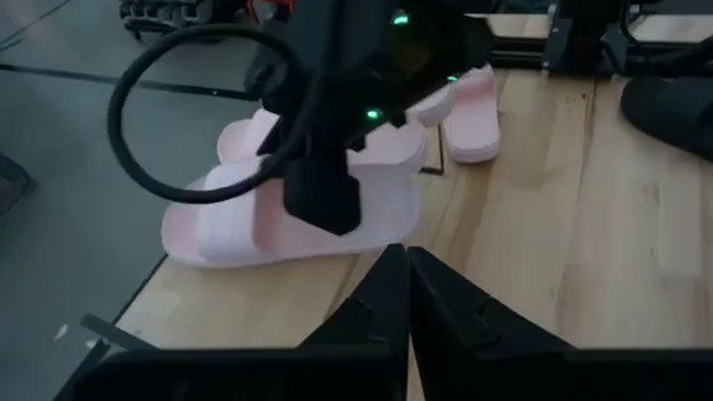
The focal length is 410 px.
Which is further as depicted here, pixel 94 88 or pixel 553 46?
pixel 94 88

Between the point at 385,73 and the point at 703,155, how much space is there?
21.00 inches

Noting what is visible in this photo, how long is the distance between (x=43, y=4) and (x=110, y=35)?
4.680 feet

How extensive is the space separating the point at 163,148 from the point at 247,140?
79.47 inches

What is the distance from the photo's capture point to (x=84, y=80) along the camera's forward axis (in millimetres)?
2941

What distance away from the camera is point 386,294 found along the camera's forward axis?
0.250 ft

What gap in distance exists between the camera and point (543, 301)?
0.462 metres

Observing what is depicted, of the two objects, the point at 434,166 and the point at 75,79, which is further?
the point at 75,79

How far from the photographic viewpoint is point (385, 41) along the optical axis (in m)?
0.201

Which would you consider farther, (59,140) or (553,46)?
(59,140)

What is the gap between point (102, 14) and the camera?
3663 mm

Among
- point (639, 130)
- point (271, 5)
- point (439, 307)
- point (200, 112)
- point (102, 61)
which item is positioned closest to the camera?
point (439, 307)

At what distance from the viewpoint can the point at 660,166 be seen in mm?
537

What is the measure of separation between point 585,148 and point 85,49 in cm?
382.3

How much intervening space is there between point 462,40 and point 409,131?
0.170m

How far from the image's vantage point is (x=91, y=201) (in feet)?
6.836

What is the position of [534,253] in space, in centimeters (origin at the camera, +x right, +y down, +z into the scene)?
(21.9, 6.6, 50.0)

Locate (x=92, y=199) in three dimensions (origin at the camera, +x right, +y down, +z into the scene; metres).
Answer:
(-1.328, -0.006, 2.096)

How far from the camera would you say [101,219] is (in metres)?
1.984

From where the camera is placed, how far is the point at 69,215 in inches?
80.80

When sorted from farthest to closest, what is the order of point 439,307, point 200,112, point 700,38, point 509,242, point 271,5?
point 271,5 > point 200,112 > point 700,38 > point 509,242 > point 439,307

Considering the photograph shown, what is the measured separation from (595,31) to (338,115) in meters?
0.561

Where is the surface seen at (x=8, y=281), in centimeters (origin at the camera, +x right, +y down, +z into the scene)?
(-153.5, 36.0, 184.7)
